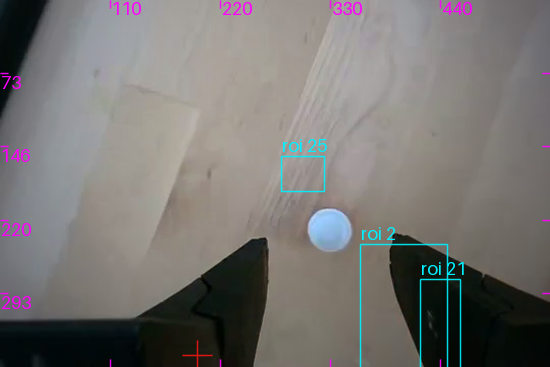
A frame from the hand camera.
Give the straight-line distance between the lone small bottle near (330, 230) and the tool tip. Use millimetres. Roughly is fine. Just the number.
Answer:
16
